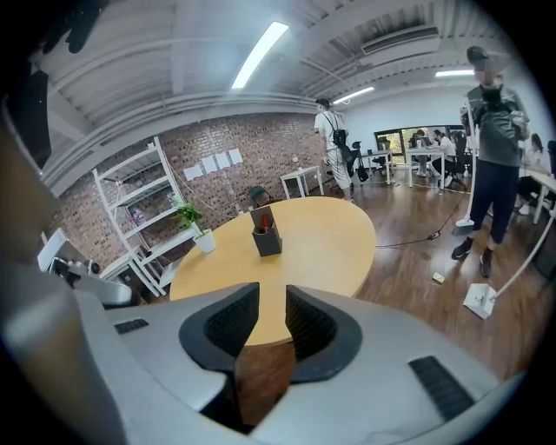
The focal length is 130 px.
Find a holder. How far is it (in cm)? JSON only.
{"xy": [267, 241], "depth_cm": 45.2}
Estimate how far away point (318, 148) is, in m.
3.635
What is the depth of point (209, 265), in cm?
52.8
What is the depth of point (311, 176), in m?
3.545
